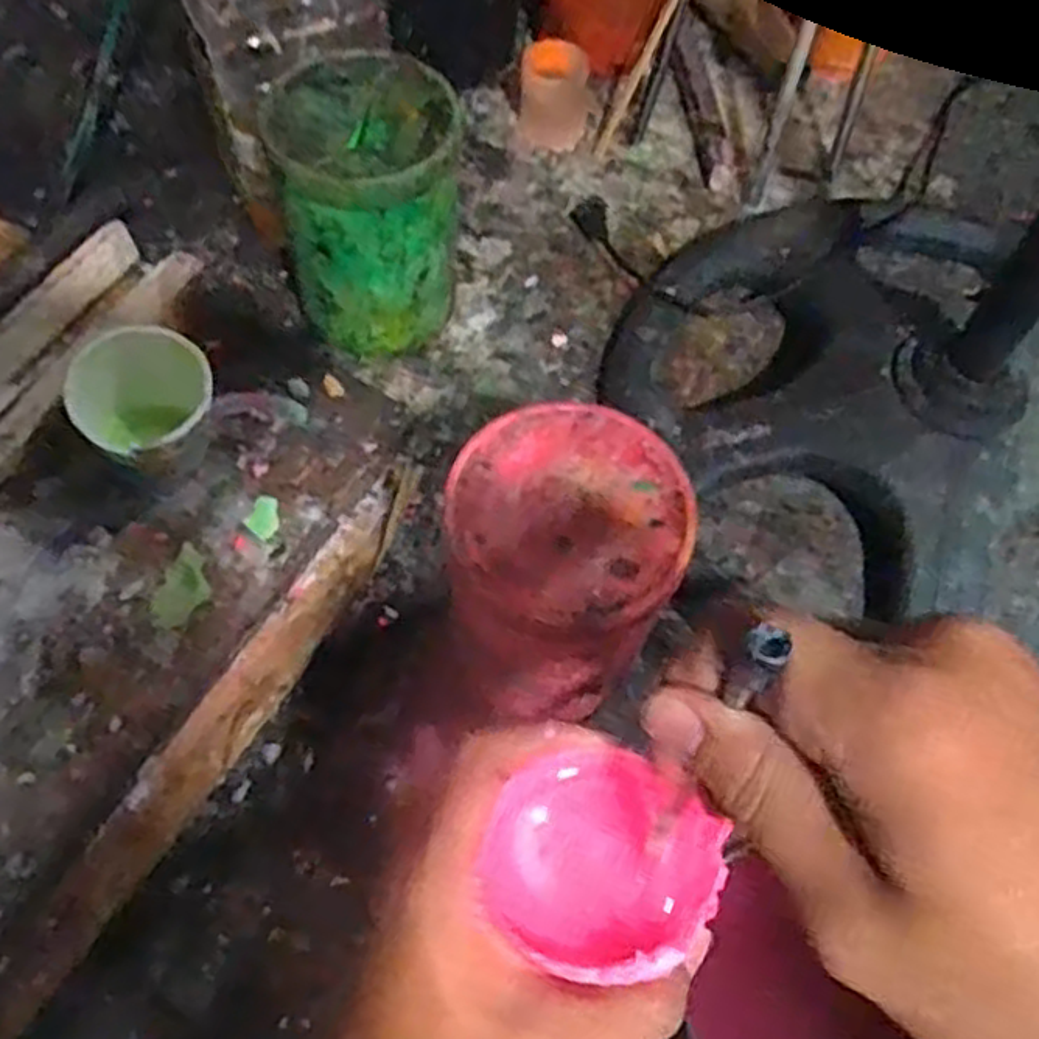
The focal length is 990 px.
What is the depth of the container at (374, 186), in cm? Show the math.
Opposite edges: (360, 49), (360, 358)
Actual size ~ 23.5 cm
Apparent size = 358 - 49 = 309 px
Distance from the camera = focal length * actual size / apparent size = 990 * 23.5 / 309 = 75.3 cm
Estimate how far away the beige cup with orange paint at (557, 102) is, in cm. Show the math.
Opposite edges: (558, 38), (550, 152)
Actual size ~ 10.5 cm
Apparent size = sqrt((558 - 550)**2 + (152 - 38)**2) = 114 px
Distance from the camera = focal length * actual size / apparent size = 990 * 10.5 / 114 = 91.2 cm
